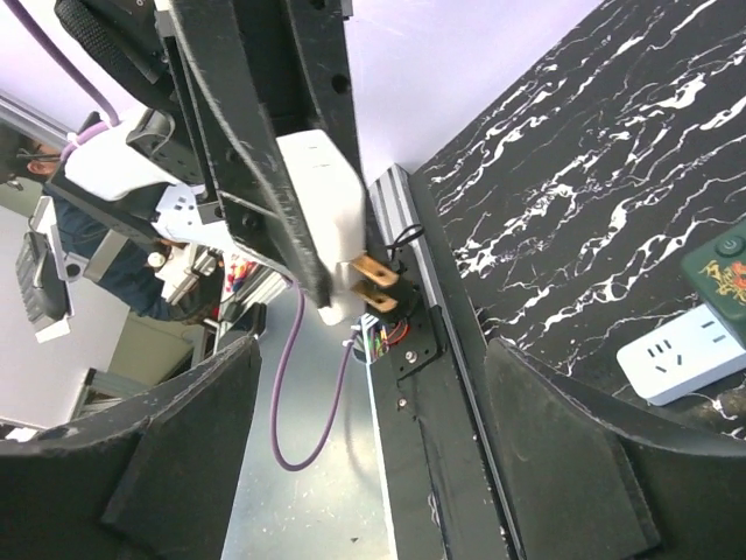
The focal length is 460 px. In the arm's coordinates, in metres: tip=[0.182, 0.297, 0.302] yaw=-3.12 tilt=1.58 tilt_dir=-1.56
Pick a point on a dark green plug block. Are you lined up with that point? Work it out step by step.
Dark green plug block: at (716, 267)
Spot straight below the gripper: (671, 513)
Offset right in the picture ≈ 0.097 m
Offset up in the picture ≈ 0.103 m
Picture right, in the arm's axes = (cos(yaw), sin(yaw)) = (cos(-3.12), sin(-3.12)) = (-1.000, -0.022)
Picture up, in the arm's axes = (-sin(yaw), cos(yaw)) = (0.022, -1.000)
Move = offset right × picture right + offset up × picture up = 0.097 × (-1.000, -0.022) + 0.103 × (0.022, -1.000) = (-0.095, -0.105) m
Target = tip + move = (0.182, 0.297) + (-0.095, -0.105) = (0.087, 0.192) m
Distance to move = √((-0.095)² + (-0.105)²) = 0.142 m
Lined up (within 0.02 m)? 0.142 ≥ 0.02, so no
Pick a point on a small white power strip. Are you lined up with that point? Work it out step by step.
Small white power strip: at (690, 352)
Spot straight below the gripper: (671, 513)
Offset right in the picture ≈ 0.059 m
Offset up in the picture ≈ 0.087 m
Picture right, in the arm's axes = (cos(yaw), sin(yaw)) = (cos(-3.12), sin(-3.12)) = (-1.000, -0.022)
Picture up, in the arm's axes = (-sin(yaw), cos(yaw)) = (0.022, -1.000)
Move = offset right × picture right + offset up × picture up = 0.059 × (-1.000, -0.022) + 0.087 × (0.022, -1.000) = (-0.057, -0.088) m
Target = tip + move = (0.182, 0.297) + (-0.057, -0.088) = (0.125, 0.209) m
Distance to move = √((-0.057)² + (-0.088)²) = 0.105 m
Lined up (within 0.02 m)? 0.105 ≥ 0.02, so no
